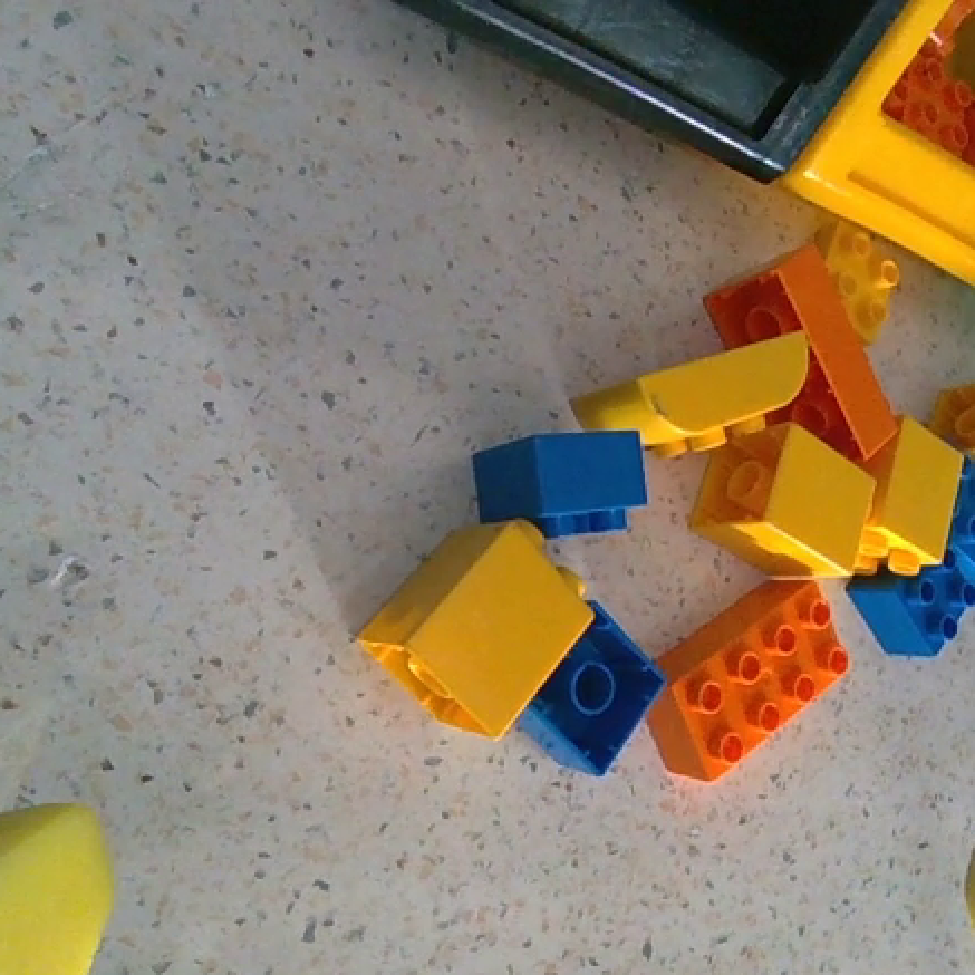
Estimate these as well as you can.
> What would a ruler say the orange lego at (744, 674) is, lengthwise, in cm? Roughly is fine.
About 7cm.
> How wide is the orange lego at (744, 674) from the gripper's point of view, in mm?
About 35mm.
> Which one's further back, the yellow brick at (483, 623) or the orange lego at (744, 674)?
The orange lego.
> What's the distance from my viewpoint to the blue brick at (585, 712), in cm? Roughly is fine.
About 22cm.
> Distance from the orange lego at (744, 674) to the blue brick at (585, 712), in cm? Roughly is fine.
About 5cm.
